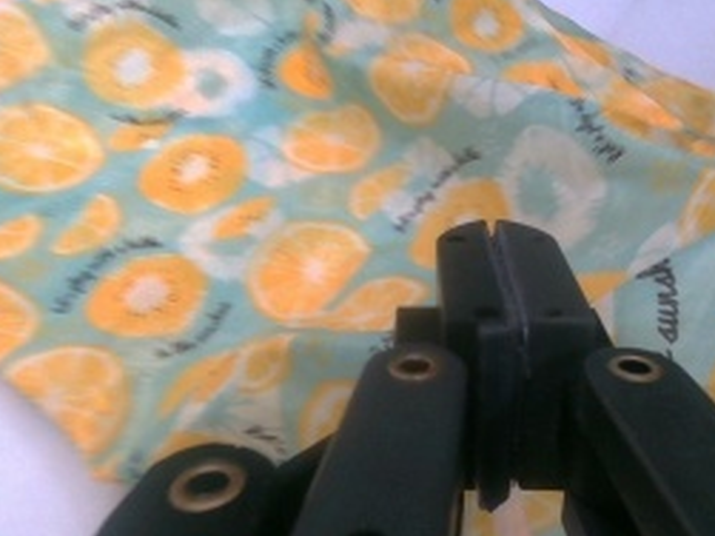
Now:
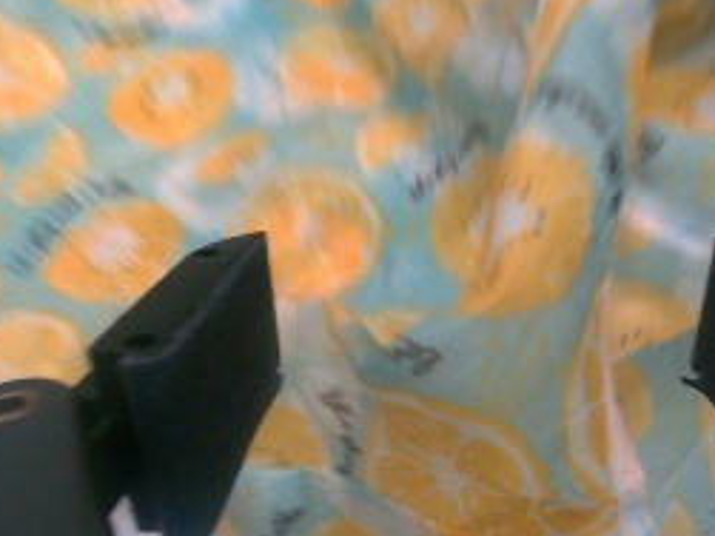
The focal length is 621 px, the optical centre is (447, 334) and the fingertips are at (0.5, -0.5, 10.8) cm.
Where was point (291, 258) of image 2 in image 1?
[300, 296]
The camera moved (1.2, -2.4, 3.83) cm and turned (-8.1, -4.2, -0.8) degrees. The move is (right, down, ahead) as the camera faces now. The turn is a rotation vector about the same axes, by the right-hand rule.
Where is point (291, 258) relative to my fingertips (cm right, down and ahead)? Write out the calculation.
In image 1: (300, 296)
Lens distortion: small
Corrected for the turn = (300, 296) rotated by (8.1, 4.2, 0.8) degrees = (346, 206)
Disparity in x = 346 - 291 = 55 px
Pixels from centre = 346 - 447 = -101 px
Depth = (focal length * move right - pixels from centre * move ahead) / disparity = (621 * 1.2 - (-101) * 3.83) / 55 = (745.2 - (-386.83)) / 55 = 1132.03 / 55 = 20.6 cm
Right of the camera = (x - centre x) * depth / focal length = (291 - 447) * 20.6 / 621 = -5.2 cm
Down from the camera = (y - centre y) * depth / focal length = (258 - 334) * 20.6 / 621 = -2.5 cm
Offset = (right, down, depth) - fingertips = (-5.2, -2.5, 20.6) - (0.5, -0.5, 10.8) = (-5.7, -2.0, 9.8) cm
Between the fingers? no
